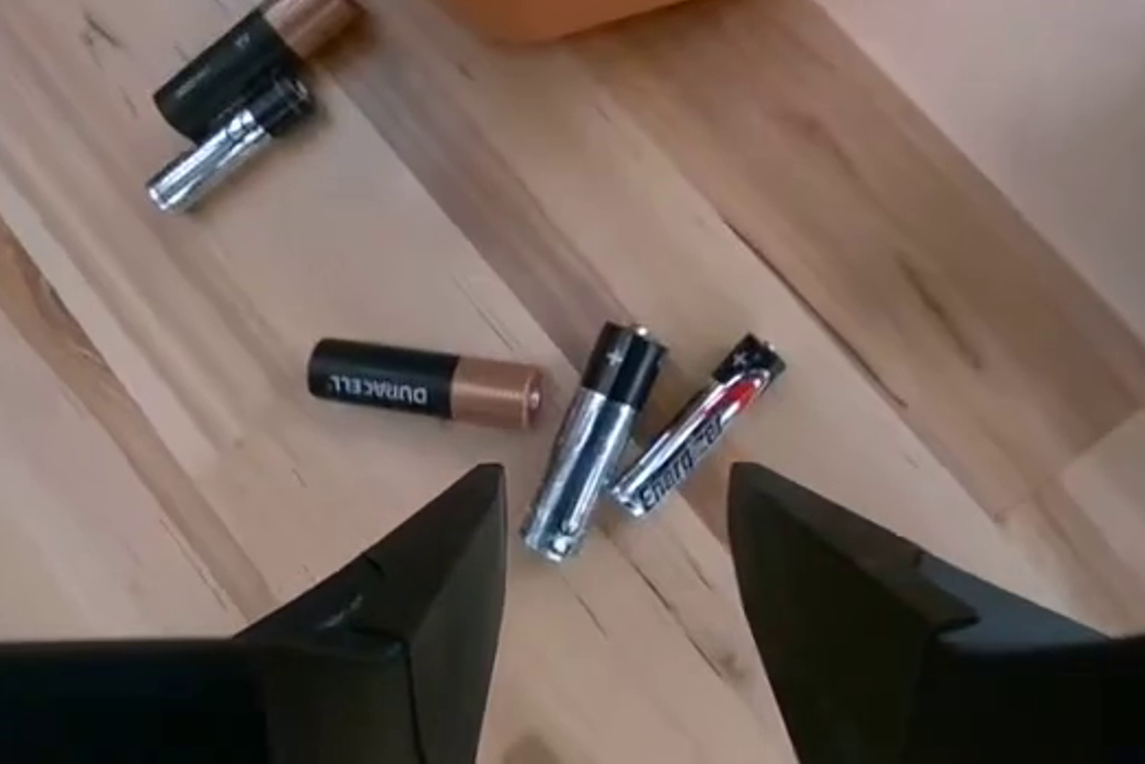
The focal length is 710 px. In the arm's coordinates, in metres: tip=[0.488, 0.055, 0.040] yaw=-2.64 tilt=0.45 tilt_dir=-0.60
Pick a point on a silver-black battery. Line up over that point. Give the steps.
Silver-black battery: at (627, 355)
Where the gripper would land: (649, 471)
Offset right in the image ~ -0.004 m
Offset up in the image ~ 0.024 m
Image right, in the arm's axes = (cos(yaw), sin(yaw)) = (cos(-2.64), sin(-2.64)) = (-0.877, -0.481)
Image up, in the arm's axes = (-sin(yaw), cos(yaw)) = (0.481, -0.877)
Move = offset right * image right + offset up * image up = -0.004 * (-0.877, -0.481) + 0.024 * (0.481, -0.877) = (0.015, -0.019) m
Target = tip + move = (0.488, 0.055) + (0.015, -0.019) = (0.503, 0.036) m
Distance to move = sqrt(0.015**2 + (-0.019)**2) = 0.024 m
Lined up already (within 0.02 m)? 0.024 >= 0.02, so no
